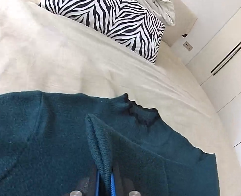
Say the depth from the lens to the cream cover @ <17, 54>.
8.7 in
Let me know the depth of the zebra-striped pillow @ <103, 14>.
22.4 in
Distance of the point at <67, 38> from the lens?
14.4 in
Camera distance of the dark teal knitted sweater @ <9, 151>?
4.5 in
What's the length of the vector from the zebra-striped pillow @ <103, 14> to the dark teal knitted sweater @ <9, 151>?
24.1 in
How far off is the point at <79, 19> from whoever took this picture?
22.0 in
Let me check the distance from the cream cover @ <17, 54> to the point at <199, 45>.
97.0 in
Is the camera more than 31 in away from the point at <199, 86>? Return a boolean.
true
